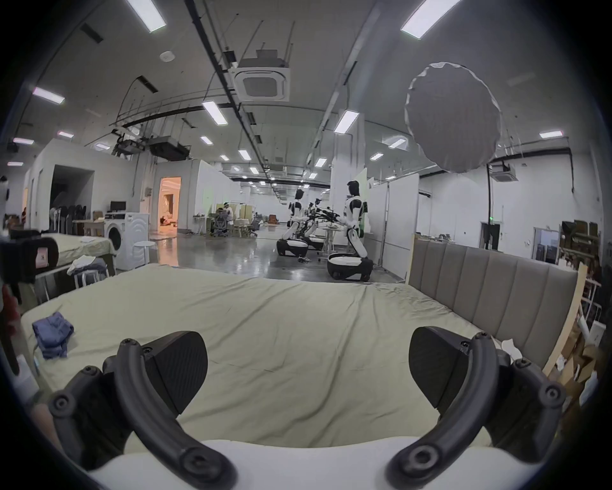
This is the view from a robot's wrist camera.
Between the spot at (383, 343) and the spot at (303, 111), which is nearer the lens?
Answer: Closer: the spot at (383, 343)
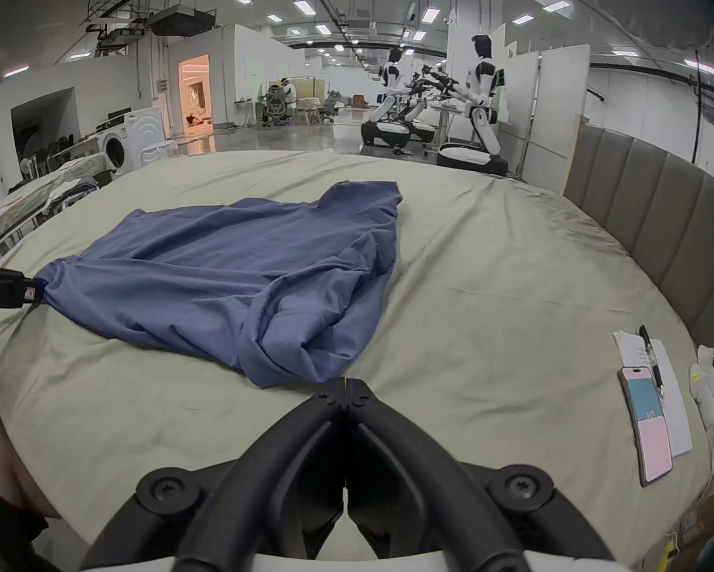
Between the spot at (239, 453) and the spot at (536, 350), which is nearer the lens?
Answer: Closer: the spot at (239, 453)
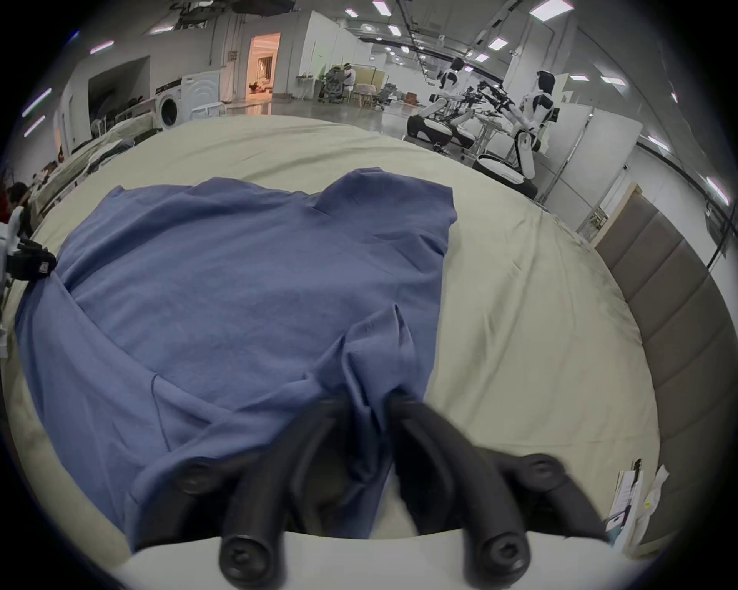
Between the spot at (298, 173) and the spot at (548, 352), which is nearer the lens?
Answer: Closer: the spot at (548, 352)
